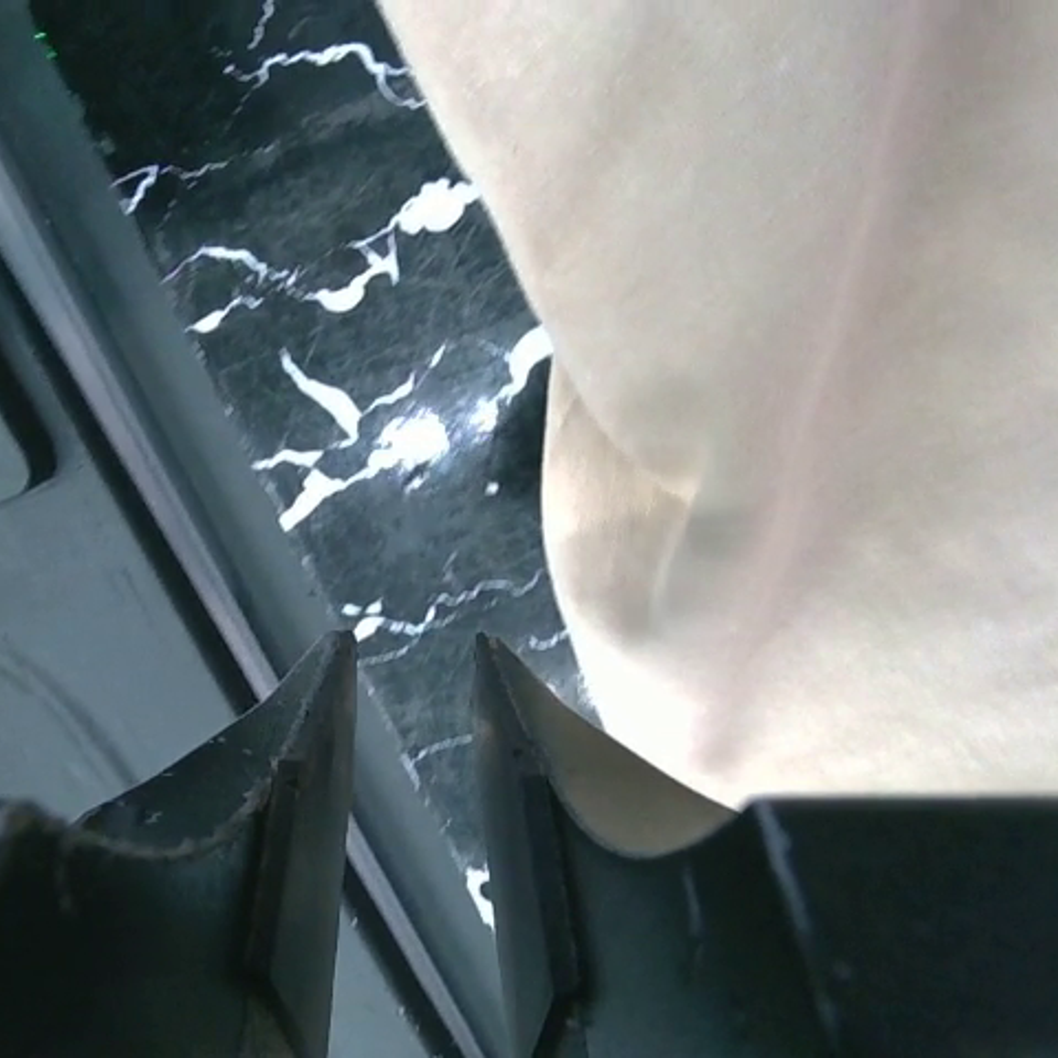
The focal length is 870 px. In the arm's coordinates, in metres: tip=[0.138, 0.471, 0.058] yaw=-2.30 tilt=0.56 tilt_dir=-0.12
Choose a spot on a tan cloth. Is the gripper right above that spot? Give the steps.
Tan cloth: pixel (810, 230)
Going straight down, the gripper lands at: (482, 545)
Gap right in the picture ≈ 0.055 m
Gap up in the picture ≈ 0.067 m
Picture right, in the arm's axes = (cos(yaw), sin(yaw)) = (cos(-2.30), sin(-2.30)) = (-0.666, -0.746)
Picture up, in the arm's axes = (-sin(yaw), cos(yaw)) = (0.746, -0.666)
Move = gap right × picture right + gap up × picture up = 0.055 × (-0.666, -0.746) + 0.067 × (0.746, -0.666) = (0.013, -0.086) m
Goal = tip + move = (0.138, 0.471) + (0.013, -0.086) = (0.151, 0.385) m
Length of the move = √(0.013² + (-0.086)²) = 0.087 m
Lined up (within 0.02 m)? 0.087 ≥ 0.02, so no
